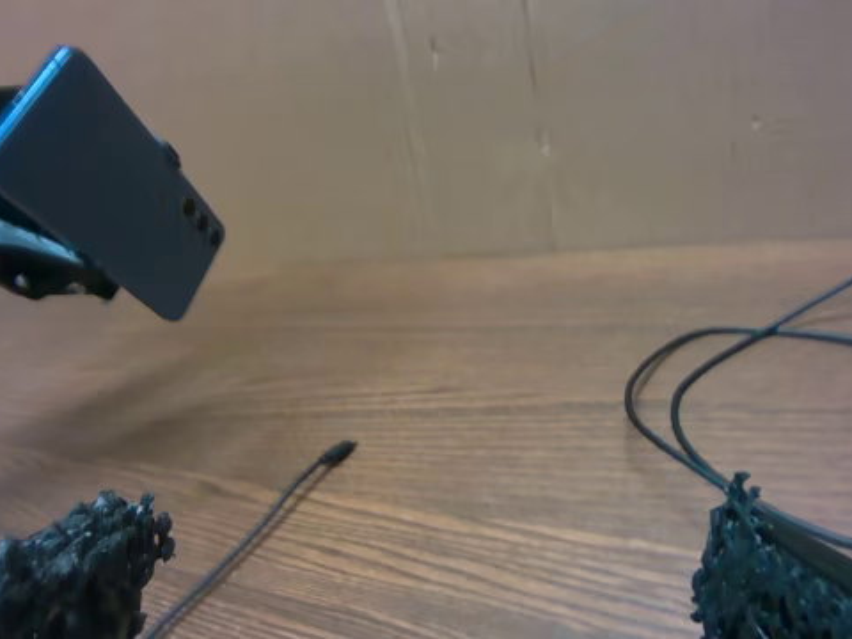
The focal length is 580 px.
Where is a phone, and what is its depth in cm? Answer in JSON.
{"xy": [70, 157], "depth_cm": 27.5}
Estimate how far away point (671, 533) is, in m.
0.30
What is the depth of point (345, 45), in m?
0.62
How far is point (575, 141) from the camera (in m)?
0.58
